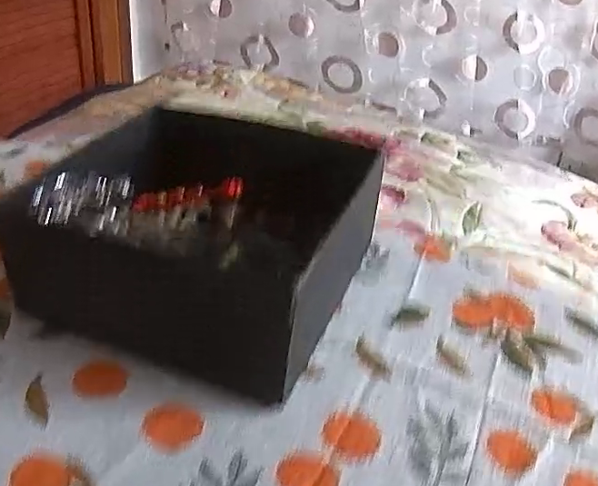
From the lens, the black box at <177, 326> is about 18.6 cm away.
The scene depth at the orange-print cloth at <495, 453> is 18.6 cm.
The point at <50, 471> sits 15.7 cm from the camera.
The point at <239, 371> has a depth from the camera of 18.6 cm.
Behind the point at <578, 381>, at a greater camera distance, sits the point at <189, 119>, by 6.2 cm.
